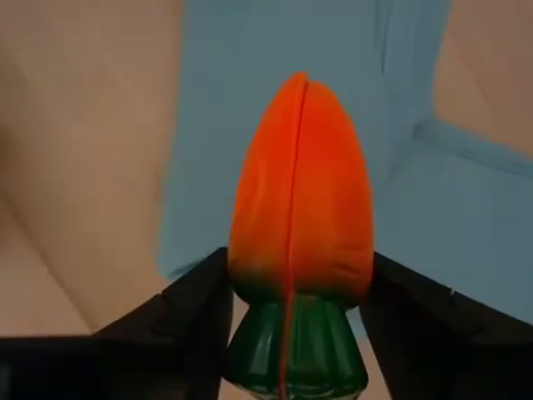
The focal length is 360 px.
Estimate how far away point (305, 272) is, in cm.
8.1
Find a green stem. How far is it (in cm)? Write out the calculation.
Location: (290, 350)
Endpoints: (229, 347), (356, 347)
Apparent size = 356 − 229 = 127 px
Actual size ≈ 2.9 cm
Depth = focal length × actual size / apparent size = 360 × 2.9 / 127 = 8.2 cm
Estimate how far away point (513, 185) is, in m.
0.180
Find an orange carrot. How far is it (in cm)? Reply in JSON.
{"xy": [302, 190], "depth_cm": 8.0}
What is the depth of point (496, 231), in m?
0.177
